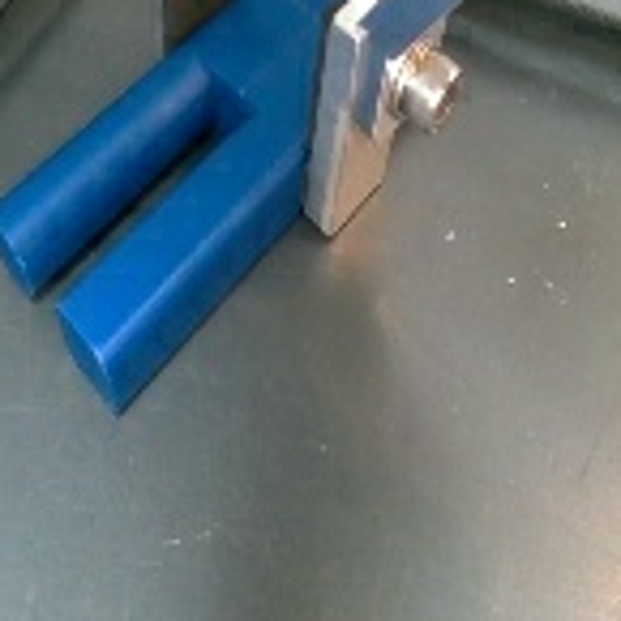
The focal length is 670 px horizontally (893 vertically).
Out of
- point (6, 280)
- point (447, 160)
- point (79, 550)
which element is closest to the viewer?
point (79, 550)

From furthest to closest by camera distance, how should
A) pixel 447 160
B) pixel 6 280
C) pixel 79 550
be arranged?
1. pixel 447 160
2. pixel 6 280
3. pixel 79 550

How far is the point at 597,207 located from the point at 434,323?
44 millimetres

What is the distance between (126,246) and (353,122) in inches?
1.81

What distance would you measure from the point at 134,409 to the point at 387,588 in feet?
0.159

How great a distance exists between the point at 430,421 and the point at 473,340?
1.7 cm

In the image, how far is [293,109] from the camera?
0.466 ft

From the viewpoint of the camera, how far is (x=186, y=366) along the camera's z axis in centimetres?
12.4

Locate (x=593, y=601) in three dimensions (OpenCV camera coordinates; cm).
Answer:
(4.4, 3.4, 11.5)

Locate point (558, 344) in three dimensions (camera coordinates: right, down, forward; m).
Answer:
(0.046, 0.005, 0.135)

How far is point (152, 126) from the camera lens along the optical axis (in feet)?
0.465

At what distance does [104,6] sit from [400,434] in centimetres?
11.0

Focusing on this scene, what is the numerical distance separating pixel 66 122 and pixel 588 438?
0.385ft

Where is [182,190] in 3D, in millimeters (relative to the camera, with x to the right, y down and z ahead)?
(-25, -18, 130)

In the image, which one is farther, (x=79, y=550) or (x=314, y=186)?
(x=314, y=186)

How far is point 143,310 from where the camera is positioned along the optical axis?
0.389 ft

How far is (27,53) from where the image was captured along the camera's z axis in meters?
0.155

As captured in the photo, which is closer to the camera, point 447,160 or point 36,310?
point 36,310

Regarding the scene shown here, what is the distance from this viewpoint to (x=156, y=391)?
0.122 metres

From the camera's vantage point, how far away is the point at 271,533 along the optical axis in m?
0.113

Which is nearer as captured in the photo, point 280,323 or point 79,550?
point 79,550

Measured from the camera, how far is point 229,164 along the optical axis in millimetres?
134

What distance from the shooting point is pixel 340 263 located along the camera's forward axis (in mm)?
138
